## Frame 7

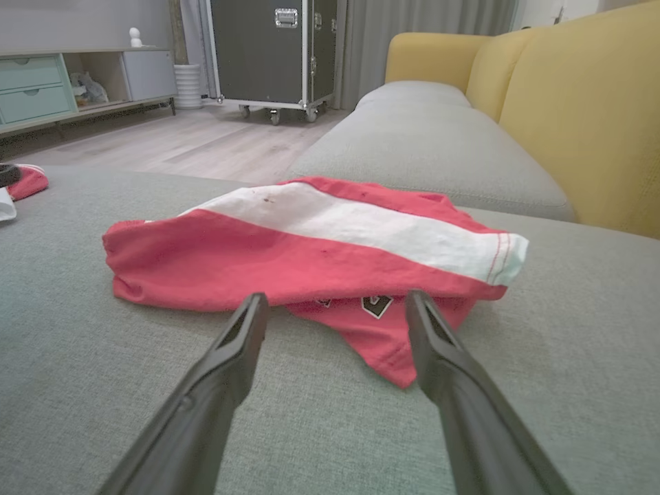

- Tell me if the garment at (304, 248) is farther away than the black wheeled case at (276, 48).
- Nope.
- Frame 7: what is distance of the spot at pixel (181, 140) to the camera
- 221.2 centimeters.
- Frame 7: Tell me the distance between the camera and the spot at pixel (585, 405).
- 18.0 centimeters.
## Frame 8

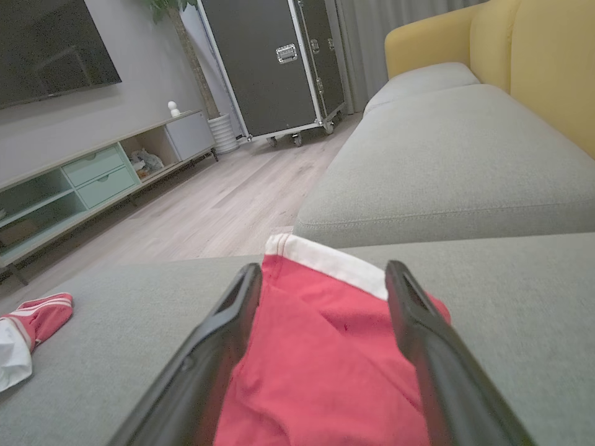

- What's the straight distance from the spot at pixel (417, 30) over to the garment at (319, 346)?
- 273.0 centimeters.
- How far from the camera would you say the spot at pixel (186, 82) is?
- 337.5 centimeters.
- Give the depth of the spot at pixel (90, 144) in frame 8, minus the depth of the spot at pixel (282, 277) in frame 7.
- 221.4 centimeters.
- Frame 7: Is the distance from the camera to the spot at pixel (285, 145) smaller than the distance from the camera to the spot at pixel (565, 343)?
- Nope.
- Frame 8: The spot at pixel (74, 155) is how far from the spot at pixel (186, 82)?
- 181.4 centimeters.
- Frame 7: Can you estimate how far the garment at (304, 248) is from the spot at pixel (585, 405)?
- 19.1 centimeters.
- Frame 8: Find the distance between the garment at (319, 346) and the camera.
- 18.0 centimeters.
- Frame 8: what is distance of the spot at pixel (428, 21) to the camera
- 227.1 centimeters.
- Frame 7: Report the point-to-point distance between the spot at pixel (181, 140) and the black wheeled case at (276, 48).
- 94.2 centimeters.
